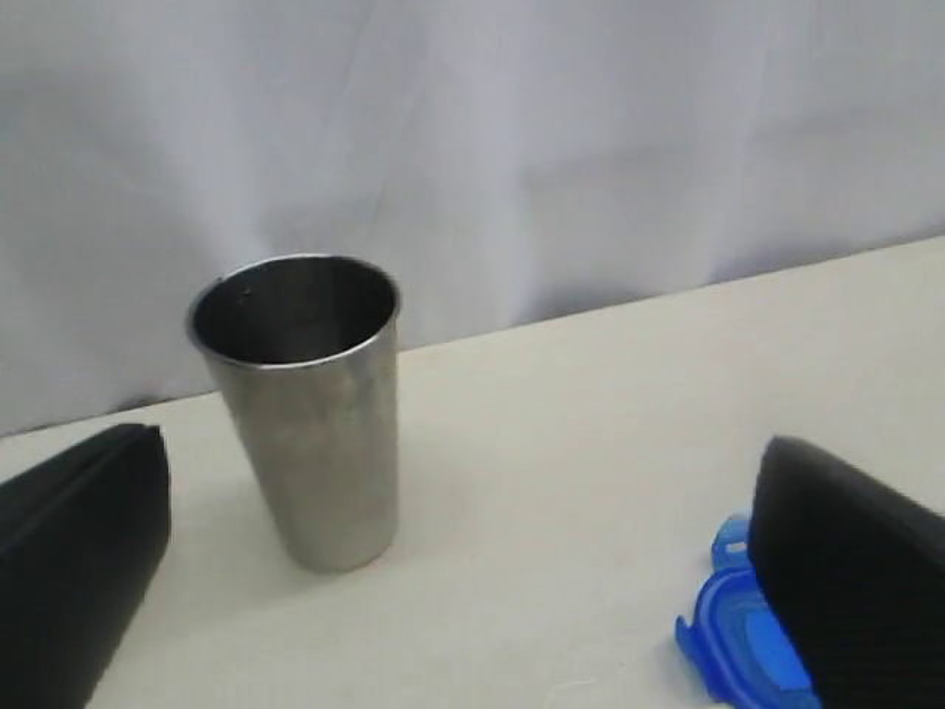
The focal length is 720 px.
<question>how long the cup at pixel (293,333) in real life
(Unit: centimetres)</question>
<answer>15.1</answer>
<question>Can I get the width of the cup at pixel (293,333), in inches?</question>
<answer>2.8</answer>
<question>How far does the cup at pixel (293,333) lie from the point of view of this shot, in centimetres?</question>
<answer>35.7</answer>
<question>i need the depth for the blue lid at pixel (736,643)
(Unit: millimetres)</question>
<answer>324</answer>
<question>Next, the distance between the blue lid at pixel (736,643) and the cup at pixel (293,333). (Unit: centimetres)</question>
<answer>24.8</answer>
